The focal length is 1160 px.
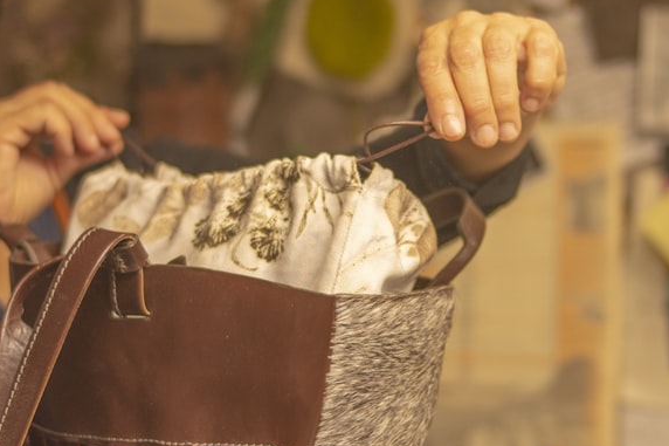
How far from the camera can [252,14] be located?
175 centimetres

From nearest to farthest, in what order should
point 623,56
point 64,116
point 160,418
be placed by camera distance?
point 160,418, point 64,116, point 623,56

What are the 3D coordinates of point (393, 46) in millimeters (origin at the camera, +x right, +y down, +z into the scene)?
(82, -245, 1606)

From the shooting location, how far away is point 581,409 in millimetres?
1594

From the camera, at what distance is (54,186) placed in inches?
35.2

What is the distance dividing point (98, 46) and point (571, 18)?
72cm

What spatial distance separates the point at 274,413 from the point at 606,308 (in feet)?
3.46

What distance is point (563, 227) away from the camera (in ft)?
5.29

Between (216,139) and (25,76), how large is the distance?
1.12 feet

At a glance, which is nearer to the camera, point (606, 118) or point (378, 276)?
point (378, 276)

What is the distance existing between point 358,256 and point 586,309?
3.34 ft

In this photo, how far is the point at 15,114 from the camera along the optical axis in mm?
859

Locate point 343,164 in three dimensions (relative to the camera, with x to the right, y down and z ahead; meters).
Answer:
(0.01, -0.03, 0.68)

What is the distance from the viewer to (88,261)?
0.61 m

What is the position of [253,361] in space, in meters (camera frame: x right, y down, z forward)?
(-0.04, 0.07, 0.62)

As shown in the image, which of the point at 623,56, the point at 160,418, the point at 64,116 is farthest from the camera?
the point at 623,56

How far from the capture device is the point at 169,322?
0.63 m

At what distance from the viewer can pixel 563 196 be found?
5.30ft

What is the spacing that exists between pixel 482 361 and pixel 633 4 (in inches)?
21.2

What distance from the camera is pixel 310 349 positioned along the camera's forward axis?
0.62 metres

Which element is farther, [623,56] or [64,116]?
[623,56]

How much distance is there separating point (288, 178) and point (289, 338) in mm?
115

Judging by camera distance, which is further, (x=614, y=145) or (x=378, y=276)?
(x=614, y=145)
